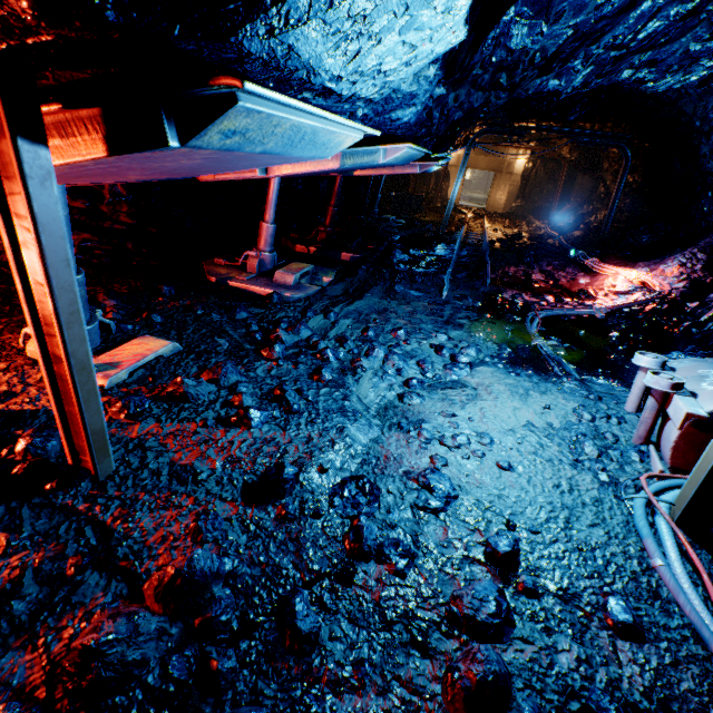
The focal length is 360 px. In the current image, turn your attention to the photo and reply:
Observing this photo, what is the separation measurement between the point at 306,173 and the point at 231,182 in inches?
180

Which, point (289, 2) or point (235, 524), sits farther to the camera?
point (235, 524)

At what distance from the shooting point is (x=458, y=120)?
5.75 m

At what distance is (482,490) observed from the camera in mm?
2592

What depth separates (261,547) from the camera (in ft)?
6.53

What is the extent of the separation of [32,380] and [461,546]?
3.38 meters

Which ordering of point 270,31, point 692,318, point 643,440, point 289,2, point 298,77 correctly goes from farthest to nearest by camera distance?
point 692,318, point 643,440, point 298,77, point 270,31, point 289,2

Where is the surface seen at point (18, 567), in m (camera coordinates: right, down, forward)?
(-1.60, 1.00, 1.68)

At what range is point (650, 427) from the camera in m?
3.17

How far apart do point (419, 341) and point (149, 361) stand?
3.15m

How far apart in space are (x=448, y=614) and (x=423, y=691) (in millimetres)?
350

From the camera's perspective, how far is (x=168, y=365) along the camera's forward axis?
325 cm

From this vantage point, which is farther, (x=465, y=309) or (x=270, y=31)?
(x=465, y=309)

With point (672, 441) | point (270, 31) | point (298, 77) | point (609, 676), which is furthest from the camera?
point (672, 441)

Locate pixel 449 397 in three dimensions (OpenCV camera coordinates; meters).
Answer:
(0.97, 0.42, 3.72)

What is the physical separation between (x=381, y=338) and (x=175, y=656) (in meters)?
3.76

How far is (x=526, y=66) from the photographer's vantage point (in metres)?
4.69

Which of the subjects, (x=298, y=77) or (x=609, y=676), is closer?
(x=298, y=77)

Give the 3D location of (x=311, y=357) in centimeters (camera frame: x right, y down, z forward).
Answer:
(-51, 1, 404)

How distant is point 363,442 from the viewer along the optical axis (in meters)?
2.92

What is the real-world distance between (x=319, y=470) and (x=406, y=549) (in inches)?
30.1

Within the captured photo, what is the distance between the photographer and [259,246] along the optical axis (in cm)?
591

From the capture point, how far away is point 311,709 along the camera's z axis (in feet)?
4.79
